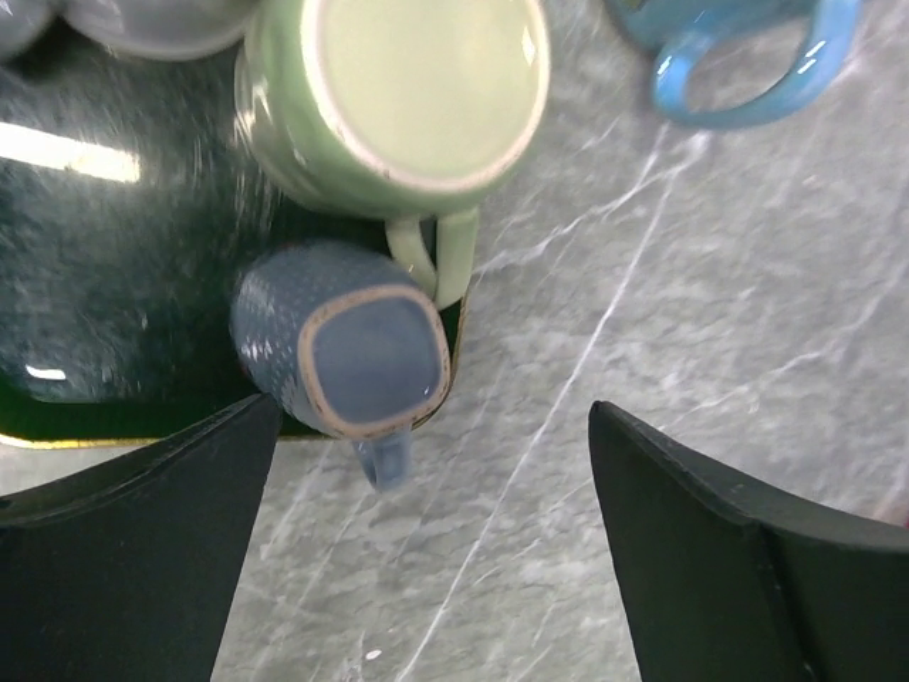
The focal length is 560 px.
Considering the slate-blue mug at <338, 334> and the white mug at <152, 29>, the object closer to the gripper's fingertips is the slate-blue mug.
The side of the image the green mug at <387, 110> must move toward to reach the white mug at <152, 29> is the left.
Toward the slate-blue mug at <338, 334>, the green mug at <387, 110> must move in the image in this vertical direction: down.
